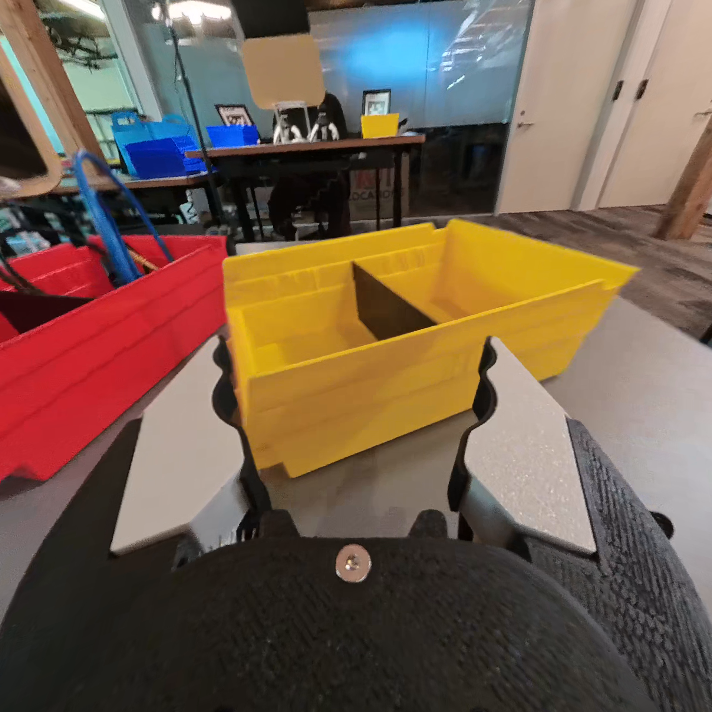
> What distance is the grey table at (635,444) from the camera at?
(A) 0.130 metres
(B) 0.219 metres
(C) 0.077 metres
(D) 0.370 metres
B
> How far are the spot at pixel (241,436) and the yellow bin at (366,405) from each other?
(A) 0.110 metres
(B) 0.232 metres
(C) 0.489 metres
(D) 0.052 metres
A
> Estimate how far from the lens the spot at pixel (241,436) is.
(A) 0.078 metres
(B) 0.041 metres
(C) 0.021 metres
(D) 0.151 metres
A
> How far are the red bin at (97,354) and the spot at pixel (285,121) from each other?
(A) 0.872 metres
(B) 2.028 metres
(C) 3.092 metres
(D) 1.330 metres
B
> Please compute the straight-line distance between the grey table at (635,444) and the seated person at (309,184).
(A) 1.981 metres
(B) 0.912 metres
(C) 1.344 metres
A
